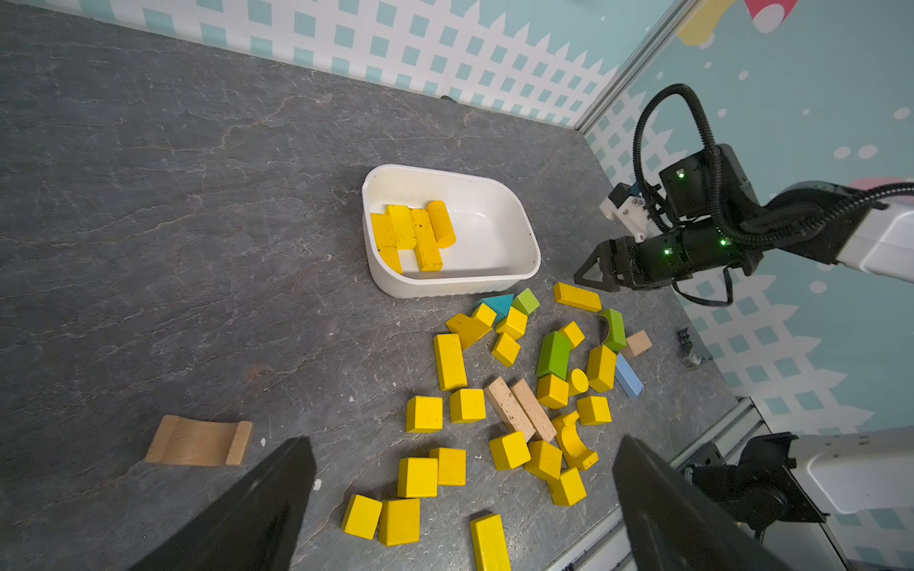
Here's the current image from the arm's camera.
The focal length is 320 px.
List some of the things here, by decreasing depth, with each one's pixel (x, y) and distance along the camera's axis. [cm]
- blue block: [630, 382], 50.2 cm
- yellow block: [601, 369], 46.6 cm
- green block: [526, 302], 45.7 cm
- yellow block: [444, 234], 45.0 cm
- green block: [556, 347], 44.5 cm
- yellow block: [400, 216], 43.9 cm
- blue triangle block: [501, 305], 43.6 cm
- yellow block: [426, 250], 43.3 cm
- yellow block: [514, 325], 43.0 cm
- yellow block: [506, 349], 42.3 cm
- yellow block: [451, 370], 37.4 cm
- yellow block: [468, 405], 34.8 cm
- yellow block: [424, 414], 32.4 cm
- yellow block: [452, 462], 31.5 cm
- yellow block: [488, 536], 31.2 cm
- yellow block: [418, 477], 29.5 cm
- yellow block: [400, 521], 27.3 cm
- yellow block: [362, 516], 26.6 cm

